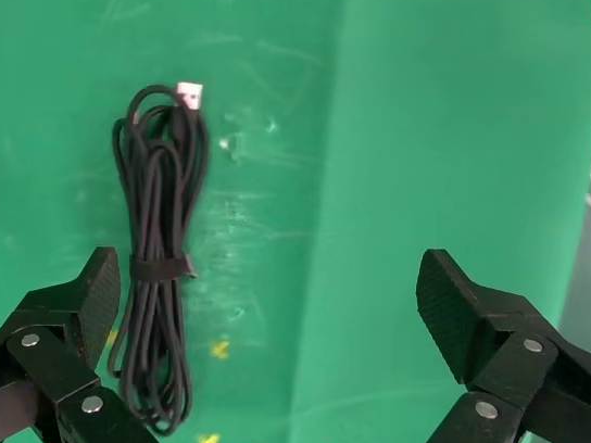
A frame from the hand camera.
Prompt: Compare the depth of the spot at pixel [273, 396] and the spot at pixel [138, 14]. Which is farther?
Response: spot at pixel [273, 396]

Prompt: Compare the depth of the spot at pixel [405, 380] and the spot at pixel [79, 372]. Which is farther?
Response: spot at pixel [405, 380]

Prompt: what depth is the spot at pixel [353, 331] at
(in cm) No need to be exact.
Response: 26

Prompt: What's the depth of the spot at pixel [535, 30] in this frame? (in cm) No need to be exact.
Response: 25

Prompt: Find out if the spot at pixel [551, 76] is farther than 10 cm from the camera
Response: yes

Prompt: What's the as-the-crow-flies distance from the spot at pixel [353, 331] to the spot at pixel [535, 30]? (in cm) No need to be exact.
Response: 18

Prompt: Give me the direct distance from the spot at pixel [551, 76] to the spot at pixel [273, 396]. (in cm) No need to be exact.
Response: 22

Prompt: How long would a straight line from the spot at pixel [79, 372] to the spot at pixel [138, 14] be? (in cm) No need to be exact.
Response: 19

